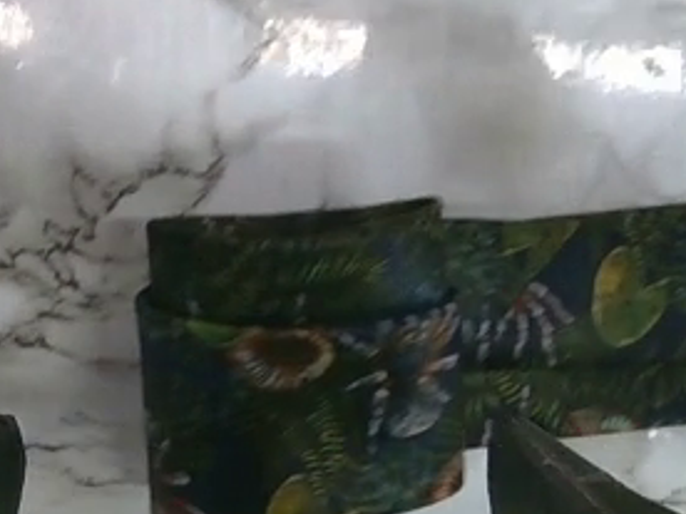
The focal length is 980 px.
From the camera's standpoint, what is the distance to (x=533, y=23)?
21.7 centimetres

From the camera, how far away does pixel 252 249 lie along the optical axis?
0.549 ft

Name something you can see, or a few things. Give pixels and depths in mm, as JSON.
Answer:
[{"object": "small loose roll", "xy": [297, 371], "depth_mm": 173}]

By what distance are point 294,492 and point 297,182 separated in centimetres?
6.5

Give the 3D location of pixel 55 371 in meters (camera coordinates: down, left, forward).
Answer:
(0.023, 0.059, 0.195)

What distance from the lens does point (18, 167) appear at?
0.188m

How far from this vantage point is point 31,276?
0.627 feet

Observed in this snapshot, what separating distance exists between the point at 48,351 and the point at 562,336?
110 millimetres

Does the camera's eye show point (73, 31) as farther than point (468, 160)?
No

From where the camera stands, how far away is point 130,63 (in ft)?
0.629

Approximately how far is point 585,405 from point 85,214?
0.121m

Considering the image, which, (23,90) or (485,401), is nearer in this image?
(23,90)

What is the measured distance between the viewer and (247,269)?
0.553ft

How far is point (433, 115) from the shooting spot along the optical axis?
0.699 feet

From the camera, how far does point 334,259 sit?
17.0 centimetres

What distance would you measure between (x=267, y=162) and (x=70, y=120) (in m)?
0.040

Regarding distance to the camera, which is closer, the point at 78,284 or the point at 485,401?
the point at 78,284

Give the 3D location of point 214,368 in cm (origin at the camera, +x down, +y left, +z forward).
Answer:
(2.0, 2.3, 17.2)
